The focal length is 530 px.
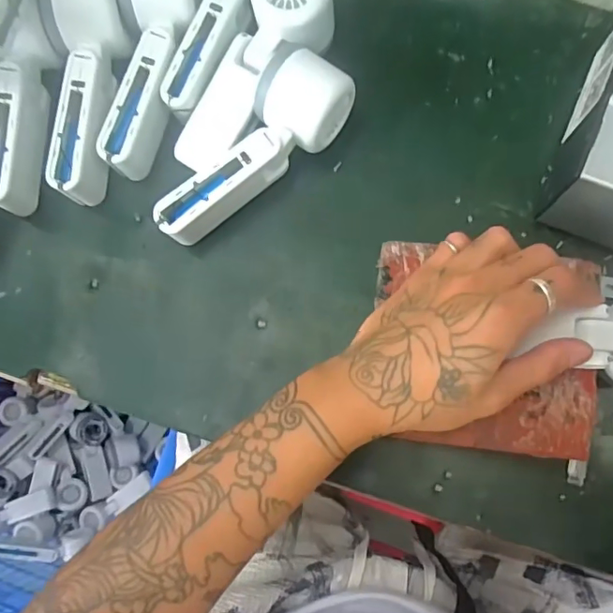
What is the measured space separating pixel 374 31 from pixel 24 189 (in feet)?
0.965

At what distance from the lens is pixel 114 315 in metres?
0.403

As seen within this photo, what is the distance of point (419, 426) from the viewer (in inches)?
11.38

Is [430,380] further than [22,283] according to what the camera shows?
No

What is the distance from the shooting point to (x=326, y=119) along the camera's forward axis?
381 millimetres

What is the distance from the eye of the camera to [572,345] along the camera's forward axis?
11.89 inches

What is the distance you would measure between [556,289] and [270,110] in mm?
228

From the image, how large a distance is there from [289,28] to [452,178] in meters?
0.160

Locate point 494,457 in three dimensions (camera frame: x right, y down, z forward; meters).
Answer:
(0.132, 0.107, 0.364)

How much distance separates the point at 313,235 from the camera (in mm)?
404

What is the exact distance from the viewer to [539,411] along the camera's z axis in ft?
1.087

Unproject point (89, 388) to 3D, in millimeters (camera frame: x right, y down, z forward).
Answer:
(-159, 61, 393)

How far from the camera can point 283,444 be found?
289 millimetres

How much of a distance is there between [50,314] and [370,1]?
347 millimetres

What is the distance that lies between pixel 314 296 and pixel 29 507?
0.858 metres

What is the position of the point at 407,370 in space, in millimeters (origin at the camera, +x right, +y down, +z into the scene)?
(55, 35, 285)

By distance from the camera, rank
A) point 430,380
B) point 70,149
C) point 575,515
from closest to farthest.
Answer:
point 430,380
point 575,515
point 70,149

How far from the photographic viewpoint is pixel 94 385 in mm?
394

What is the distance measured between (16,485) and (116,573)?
84.0 centimetres

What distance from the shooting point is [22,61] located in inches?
16.01

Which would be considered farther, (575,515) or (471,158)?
(471,158)

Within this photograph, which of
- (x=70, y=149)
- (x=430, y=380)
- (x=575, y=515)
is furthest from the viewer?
(x=70, y=149)
